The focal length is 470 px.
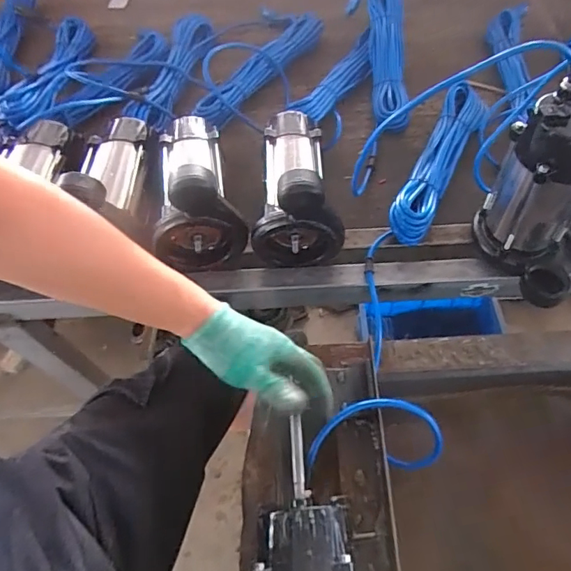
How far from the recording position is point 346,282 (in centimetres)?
64.4

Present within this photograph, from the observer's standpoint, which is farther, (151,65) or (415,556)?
(151,65)

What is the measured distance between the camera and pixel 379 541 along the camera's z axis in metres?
0.508

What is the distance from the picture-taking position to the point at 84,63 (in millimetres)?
821

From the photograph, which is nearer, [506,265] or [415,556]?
[506,265]

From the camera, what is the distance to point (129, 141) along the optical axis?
0.687 m

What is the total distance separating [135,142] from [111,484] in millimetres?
450

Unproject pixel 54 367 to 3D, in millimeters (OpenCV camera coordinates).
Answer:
(-388, 129, 846)

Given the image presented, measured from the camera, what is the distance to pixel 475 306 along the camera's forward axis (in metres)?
1.391

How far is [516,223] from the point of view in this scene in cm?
56.0

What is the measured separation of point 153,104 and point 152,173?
13.9cm

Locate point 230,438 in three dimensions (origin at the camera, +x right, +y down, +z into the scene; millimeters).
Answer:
(-135, 377, 1259)

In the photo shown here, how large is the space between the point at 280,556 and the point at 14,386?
1.257 m

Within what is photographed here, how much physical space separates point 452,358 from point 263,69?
60.6 cm

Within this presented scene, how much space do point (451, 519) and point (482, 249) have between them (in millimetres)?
424

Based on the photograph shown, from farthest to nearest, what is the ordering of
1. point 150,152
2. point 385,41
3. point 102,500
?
1. point 385,41
2. point 150,152
3. point 102,500

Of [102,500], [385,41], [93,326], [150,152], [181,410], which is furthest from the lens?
[93,326]

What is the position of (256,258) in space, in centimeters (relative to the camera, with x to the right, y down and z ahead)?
(-3.9, -4.3, 67.2)

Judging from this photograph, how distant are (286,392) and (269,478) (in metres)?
0.137

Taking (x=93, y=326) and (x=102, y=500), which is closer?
(x=102, y=500)

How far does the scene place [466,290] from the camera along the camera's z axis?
0.656 m

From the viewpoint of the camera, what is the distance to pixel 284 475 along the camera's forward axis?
1.760 feet

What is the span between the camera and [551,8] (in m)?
1.003
